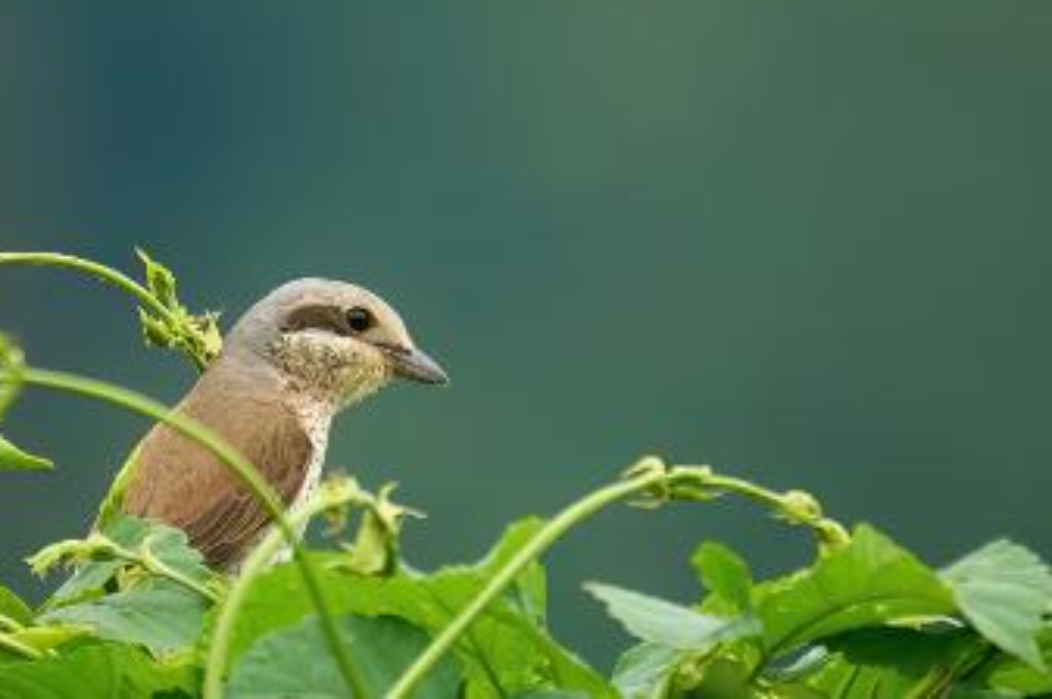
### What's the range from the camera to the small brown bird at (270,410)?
691 millimeters

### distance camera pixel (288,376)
704 millimeters

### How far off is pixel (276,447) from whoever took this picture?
691 millimeters

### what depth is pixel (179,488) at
621 millimeters

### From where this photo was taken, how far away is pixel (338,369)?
708 millimeters

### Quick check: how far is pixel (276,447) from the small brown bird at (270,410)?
7 millimeters

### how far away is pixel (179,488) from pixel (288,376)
85 millimeters

